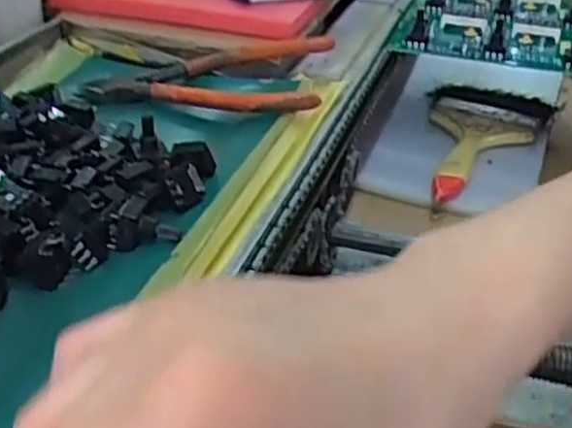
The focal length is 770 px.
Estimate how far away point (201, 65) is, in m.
0.478
